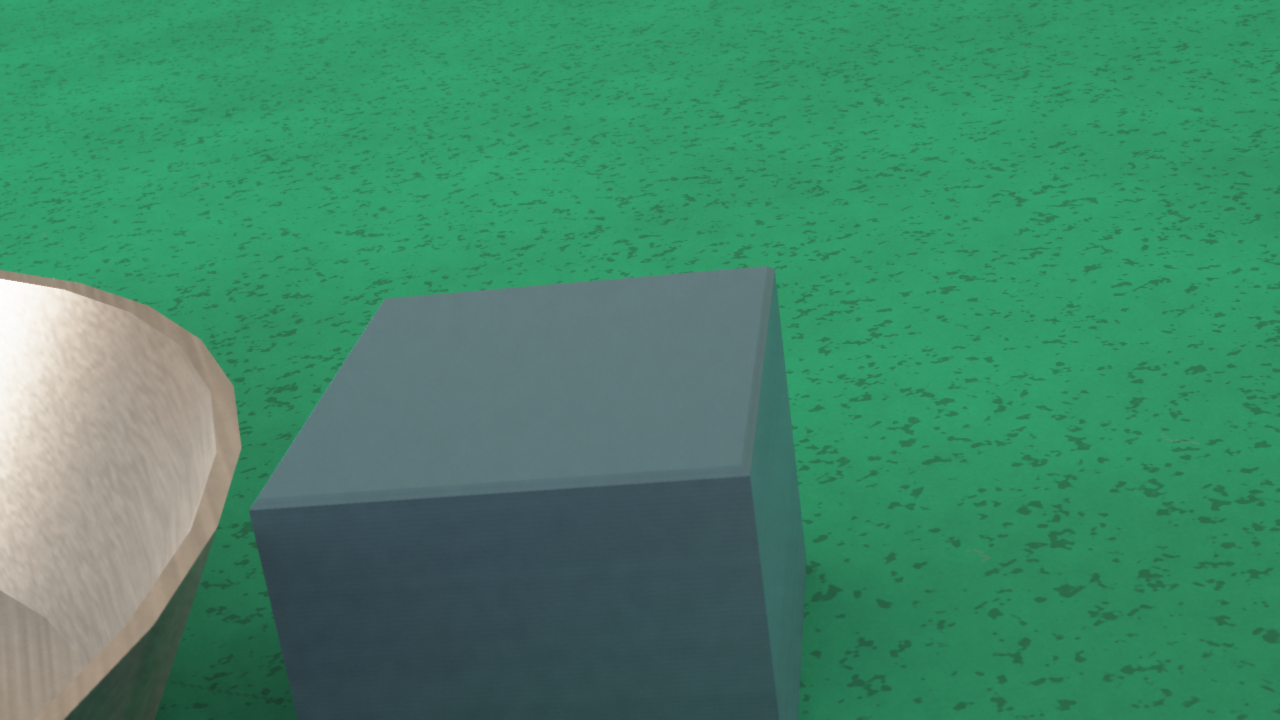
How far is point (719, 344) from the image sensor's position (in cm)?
23.1

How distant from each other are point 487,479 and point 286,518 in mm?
23

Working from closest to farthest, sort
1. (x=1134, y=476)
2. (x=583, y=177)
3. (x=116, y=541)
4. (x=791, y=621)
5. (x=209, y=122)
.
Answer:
(x=791, y=621) → (x=116, y=541) → (x=1134, y=476) → (x=583, y=177) → (x=209, y=122)

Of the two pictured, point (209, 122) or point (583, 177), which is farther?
point (209, 122)

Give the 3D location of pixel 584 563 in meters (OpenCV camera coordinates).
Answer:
(-0.006, 0.022, 0.205)

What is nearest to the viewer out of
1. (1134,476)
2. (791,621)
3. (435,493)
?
(435,493)

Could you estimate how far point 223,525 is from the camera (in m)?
0.312

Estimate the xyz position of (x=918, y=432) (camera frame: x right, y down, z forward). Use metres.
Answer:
(0.046, 0.012, 0.310)

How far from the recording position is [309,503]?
0.675 ft

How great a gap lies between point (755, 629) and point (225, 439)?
70 millimetres

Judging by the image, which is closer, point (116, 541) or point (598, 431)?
point (598, 431)

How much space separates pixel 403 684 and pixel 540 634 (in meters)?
0.018

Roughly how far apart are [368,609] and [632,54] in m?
0.399

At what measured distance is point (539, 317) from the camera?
0.814 feet

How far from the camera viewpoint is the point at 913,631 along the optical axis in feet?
0.830

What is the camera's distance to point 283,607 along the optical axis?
0.211m

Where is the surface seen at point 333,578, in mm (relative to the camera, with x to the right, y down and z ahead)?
(-34, 24, 209)

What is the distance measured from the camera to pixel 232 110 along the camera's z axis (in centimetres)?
58.9

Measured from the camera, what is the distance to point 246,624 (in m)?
0.279

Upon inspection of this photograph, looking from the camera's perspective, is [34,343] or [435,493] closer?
[435,493]

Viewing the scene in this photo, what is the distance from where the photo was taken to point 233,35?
2.301 feet

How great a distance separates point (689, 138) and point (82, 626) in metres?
0.260
